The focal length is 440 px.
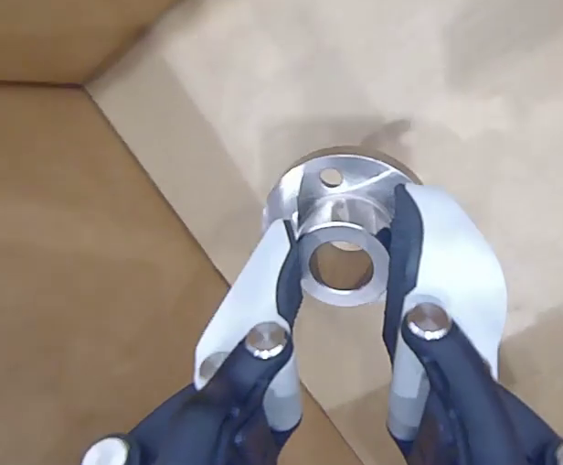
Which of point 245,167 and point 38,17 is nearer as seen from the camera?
point 38,17

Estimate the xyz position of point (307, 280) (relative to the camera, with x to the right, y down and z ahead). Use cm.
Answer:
(0.7, 1.4, 13.2)

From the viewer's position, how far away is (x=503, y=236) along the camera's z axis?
0.185 meters

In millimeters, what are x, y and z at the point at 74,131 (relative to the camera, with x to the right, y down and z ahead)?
(-89, -44, 202)

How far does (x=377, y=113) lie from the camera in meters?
0.185

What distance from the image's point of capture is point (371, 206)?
0.122 metres

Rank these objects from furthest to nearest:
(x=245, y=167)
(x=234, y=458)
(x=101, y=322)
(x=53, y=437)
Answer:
1. (x=245, y=167)
2. (x=101, y=322)
3. (x=53, y=437)
4. (x=234, y=458)

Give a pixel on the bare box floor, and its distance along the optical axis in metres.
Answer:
[448, 34], 0.168 metres

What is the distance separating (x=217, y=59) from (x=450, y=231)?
144 millimetres

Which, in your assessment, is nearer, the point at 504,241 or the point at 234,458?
the point at 234,458

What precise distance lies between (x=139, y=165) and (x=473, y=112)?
0.159 metres

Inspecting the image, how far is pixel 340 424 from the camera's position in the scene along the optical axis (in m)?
0.239

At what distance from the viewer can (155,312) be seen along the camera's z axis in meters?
0.184

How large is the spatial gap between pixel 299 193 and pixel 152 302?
8.8cm

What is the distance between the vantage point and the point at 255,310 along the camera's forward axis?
0.098 m

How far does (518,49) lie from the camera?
0.161 meters

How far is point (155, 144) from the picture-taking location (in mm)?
220

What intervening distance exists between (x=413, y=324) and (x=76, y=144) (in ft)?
0.559
